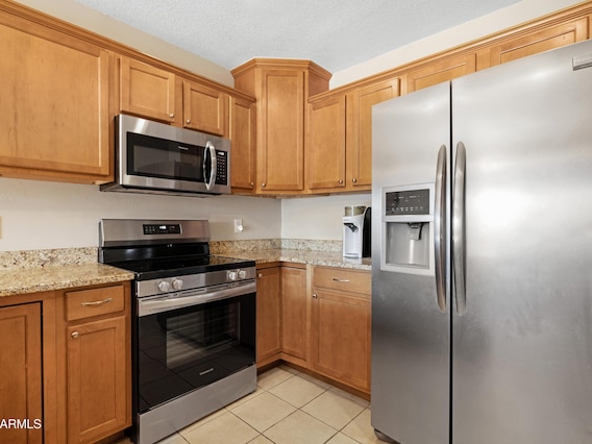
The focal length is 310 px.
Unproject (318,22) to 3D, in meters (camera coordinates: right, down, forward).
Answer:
(0.15, -1.36, 2.15)

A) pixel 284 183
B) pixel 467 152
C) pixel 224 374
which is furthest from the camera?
pixel 284 183

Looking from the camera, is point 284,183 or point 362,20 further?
point 284,183

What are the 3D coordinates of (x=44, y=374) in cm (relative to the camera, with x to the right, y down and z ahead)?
(-111, 68, 141)

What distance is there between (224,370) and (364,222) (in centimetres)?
138

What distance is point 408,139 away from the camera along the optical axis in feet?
5.14

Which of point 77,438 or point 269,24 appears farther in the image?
point 269,24

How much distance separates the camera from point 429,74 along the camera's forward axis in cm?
202

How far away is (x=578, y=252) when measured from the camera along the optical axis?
1.12m

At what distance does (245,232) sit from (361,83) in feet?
5.28

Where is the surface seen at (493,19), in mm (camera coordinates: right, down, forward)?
(1311, -1345, 2064)

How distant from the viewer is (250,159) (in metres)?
2.61

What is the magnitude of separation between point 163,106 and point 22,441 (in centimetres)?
186

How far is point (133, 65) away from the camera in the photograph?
1.94 meters

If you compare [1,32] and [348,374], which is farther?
[348,374]

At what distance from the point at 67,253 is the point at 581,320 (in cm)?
257

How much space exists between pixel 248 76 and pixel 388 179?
5.73 feet

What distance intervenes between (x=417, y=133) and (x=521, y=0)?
1323 mm

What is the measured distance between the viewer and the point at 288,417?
1923 millimetres

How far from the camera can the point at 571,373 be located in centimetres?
113

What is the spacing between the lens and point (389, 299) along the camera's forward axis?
1615 mm

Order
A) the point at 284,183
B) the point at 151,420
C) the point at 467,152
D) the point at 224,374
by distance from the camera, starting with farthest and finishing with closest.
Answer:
the point at 284,183 > the point at 224,374 > the point at 151,420 > the point at 467,152

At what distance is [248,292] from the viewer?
2170 mm
